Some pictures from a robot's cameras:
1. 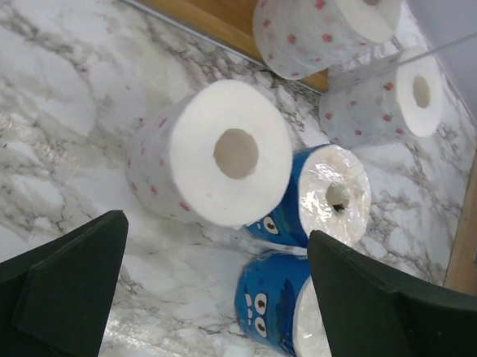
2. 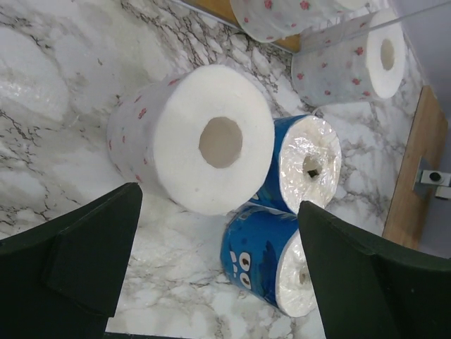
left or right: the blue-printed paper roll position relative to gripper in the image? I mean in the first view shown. Right.
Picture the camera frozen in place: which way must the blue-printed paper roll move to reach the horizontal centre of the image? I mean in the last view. Left.
